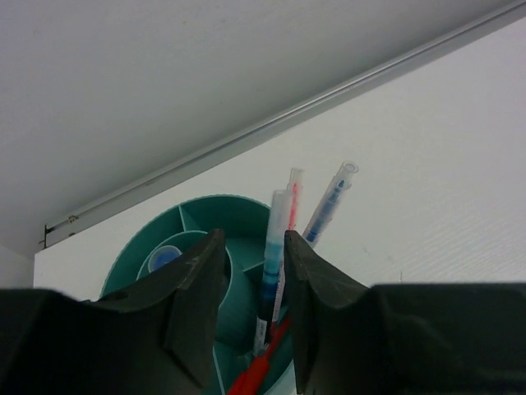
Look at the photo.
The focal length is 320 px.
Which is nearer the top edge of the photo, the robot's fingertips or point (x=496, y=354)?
The robot's fingertips are closer to the top edge than point (x=496, y=354).

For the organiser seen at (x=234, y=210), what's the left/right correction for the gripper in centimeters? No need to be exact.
The horizontal offset in the image from the tool tip to the organiser seen at (x=234, y=210) is 2 cm left.

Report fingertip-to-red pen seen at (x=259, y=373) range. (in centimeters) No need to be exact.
The straight-line distance between the gripper tips and the red pen seen at (x=259, y=373) is 8 cm.

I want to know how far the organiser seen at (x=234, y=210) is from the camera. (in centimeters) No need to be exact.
The distance between the camera and the organiser seen at (x=234, y=210) comes out to 25 cm.

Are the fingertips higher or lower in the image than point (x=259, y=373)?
The fingertips are higher in the image.

